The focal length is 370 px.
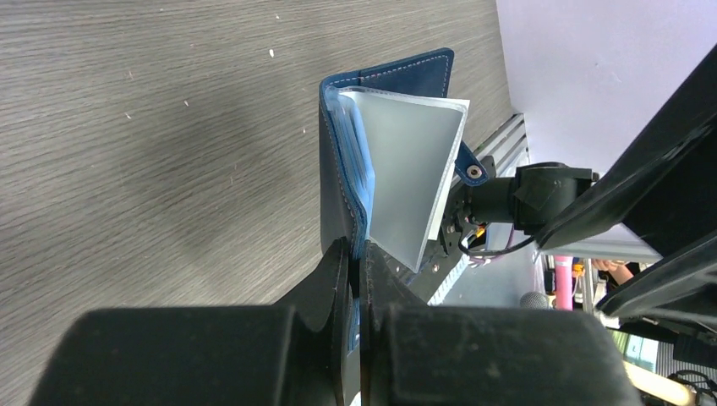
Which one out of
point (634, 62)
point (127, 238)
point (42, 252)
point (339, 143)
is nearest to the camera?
point (339, 143)

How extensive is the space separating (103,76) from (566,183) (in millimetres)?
434

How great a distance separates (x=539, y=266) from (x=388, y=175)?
30.22 inches

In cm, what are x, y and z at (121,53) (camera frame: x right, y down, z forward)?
(-12.8, -8.1, 19.5)

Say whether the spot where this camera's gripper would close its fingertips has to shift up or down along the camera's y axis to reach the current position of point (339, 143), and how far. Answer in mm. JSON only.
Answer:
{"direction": "up", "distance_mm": 41}

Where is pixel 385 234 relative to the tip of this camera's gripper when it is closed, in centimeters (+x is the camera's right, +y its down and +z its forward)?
(1.6, -0.3, 3.2)

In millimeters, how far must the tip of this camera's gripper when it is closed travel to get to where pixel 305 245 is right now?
153

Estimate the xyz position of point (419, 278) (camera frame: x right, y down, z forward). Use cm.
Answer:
(7.1, 8.6, 42.4)

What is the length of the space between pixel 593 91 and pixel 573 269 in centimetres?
54.6

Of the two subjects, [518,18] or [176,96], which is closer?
[176,96]

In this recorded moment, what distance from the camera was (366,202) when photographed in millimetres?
122

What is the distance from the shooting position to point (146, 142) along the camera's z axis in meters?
0.205

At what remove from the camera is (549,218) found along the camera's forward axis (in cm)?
41.5

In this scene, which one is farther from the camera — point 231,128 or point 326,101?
point 231,128

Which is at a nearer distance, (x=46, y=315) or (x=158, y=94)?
(x=46, y=315)

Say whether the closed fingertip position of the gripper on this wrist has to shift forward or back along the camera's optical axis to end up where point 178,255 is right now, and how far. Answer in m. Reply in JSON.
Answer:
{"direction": "forward", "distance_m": 0.070}

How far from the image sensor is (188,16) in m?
0.223

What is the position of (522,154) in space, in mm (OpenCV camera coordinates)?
(328, -99, 725)

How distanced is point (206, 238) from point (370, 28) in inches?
10.12

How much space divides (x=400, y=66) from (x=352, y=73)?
0.083 ft

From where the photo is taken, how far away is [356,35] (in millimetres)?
343

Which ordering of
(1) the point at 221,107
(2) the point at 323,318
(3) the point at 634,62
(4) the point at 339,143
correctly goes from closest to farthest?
(2) the point at 323,318 → (4) the point at 339,143 → (1) the point at 221,107 → (3) the point at 634,62

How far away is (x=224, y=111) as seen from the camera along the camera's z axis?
0.792ft

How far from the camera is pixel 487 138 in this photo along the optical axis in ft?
1.943

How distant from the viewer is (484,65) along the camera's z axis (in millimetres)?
579

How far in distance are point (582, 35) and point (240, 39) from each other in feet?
1.947

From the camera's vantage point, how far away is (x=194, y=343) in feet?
0.104
